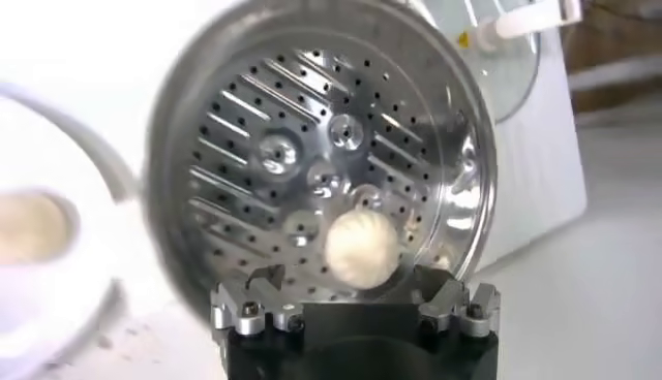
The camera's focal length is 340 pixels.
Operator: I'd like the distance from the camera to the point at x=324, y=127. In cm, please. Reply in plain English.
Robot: The depth of the point at x=324, y=127 is 33.4cm.
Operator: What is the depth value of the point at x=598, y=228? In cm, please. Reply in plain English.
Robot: The z-distance from the camera to the point at x=598, y=228 is 65.6cm.
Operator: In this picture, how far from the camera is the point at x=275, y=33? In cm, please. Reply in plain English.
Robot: Measured from the camera, the point at x=275, y=33 is 29.4cm away.
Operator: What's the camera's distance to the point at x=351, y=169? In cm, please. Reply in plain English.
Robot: The point at x=351, y=169 sits 34.8cm from the camera.
